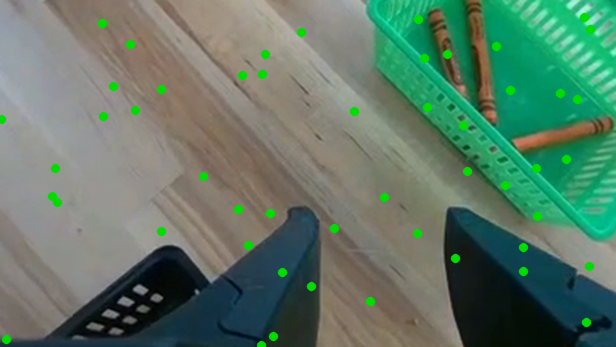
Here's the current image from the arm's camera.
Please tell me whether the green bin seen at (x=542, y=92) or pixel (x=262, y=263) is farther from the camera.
The green bin seen at (x=542, y=92), I'd say.

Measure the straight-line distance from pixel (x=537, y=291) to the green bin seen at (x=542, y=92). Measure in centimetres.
About 26.0 centimetres apart.

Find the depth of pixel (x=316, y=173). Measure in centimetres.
Looks like 27.4 centimetres.

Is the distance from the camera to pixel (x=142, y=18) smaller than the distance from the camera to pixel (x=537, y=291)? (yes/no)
no

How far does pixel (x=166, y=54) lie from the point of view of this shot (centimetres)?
It's 27.9 centimetres away.

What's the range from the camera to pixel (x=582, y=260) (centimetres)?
It's roughly 28.1 centimetres from the lens.

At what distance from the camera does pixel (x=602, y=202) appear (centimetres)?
The camera is 24.2 centimetres from pixel (x=602, y=202).

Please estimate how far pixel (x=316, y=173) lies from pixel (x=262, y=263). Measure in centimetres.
roughly 19.6 centimetres

